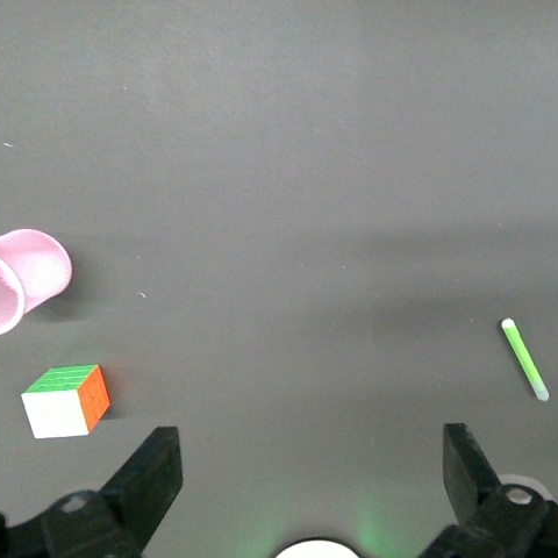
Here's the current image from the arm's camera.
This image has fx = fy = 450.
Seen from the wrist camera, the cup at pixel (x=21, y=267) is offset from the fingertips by 30.0 cm left.
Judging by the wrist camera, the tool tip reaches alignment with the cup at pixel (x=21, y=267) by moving up.
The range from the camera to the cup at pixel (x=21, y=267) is 43.2 cm.
